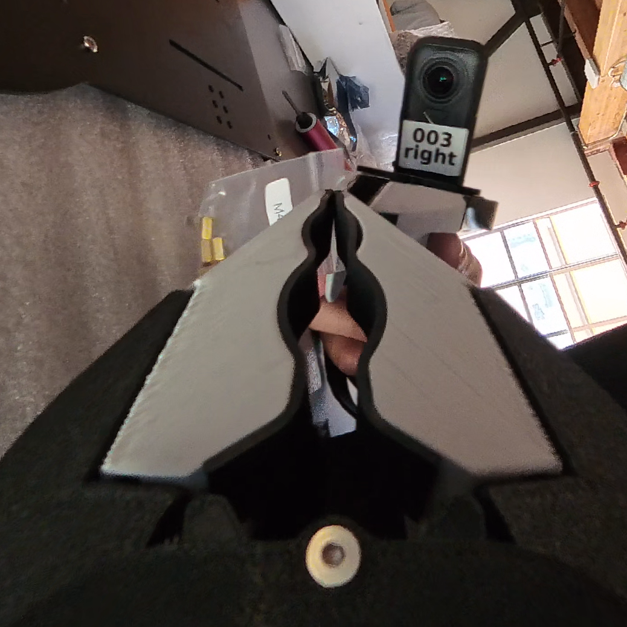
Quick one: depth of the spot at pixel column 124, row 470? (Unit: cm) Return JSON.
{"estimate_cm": 6.9}
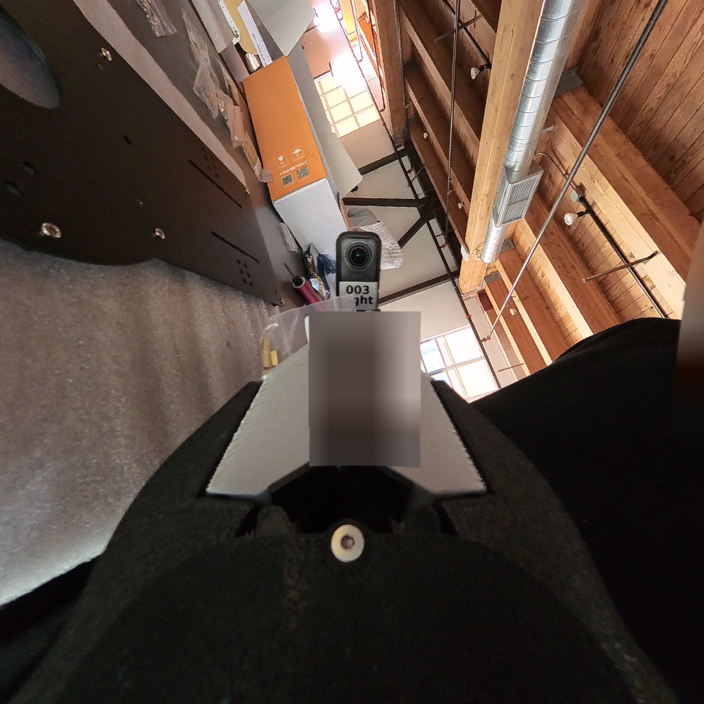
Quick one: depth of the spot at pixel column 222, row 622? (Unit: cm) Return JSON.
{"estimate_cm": 4.3}
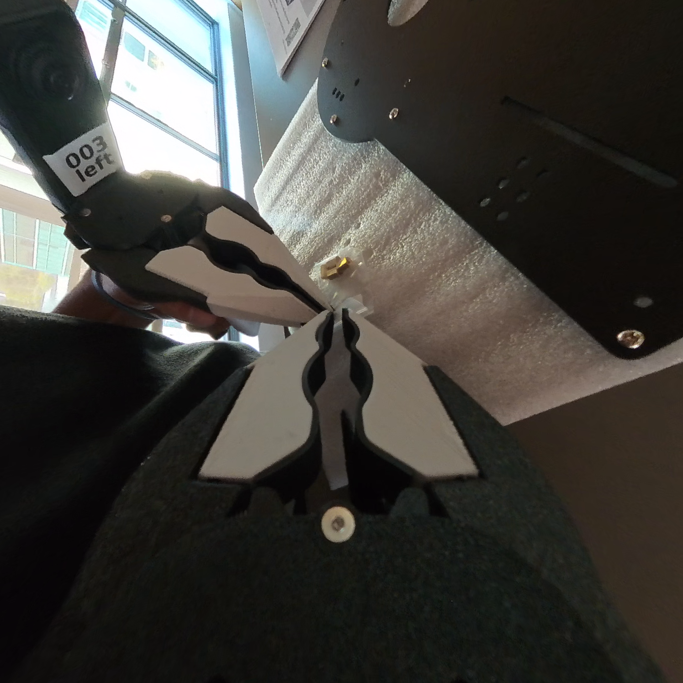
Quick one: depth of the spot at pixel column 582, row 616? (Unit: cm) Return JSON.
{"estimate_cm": 4.4}
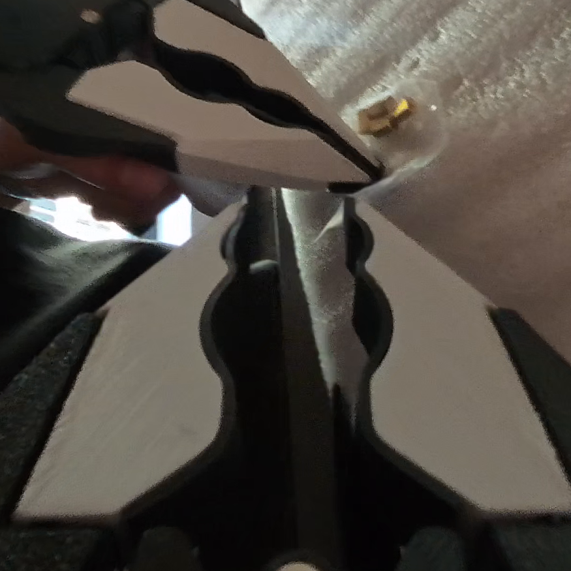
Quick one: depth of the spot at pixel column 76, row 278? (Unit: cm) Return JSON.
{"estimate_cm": 27.1}
